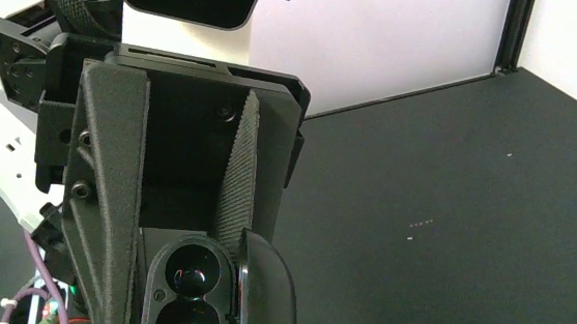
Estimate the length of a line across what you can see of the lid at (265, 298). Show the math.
True size ≈ 1.3 cm
Edge pixels: (241, 298), (294, 298)
Size in the image = 294 - 241 = 53 px
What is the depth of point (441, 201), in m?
0.573
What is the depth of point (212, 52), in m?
0.174
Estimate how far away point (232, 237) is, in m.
0.131
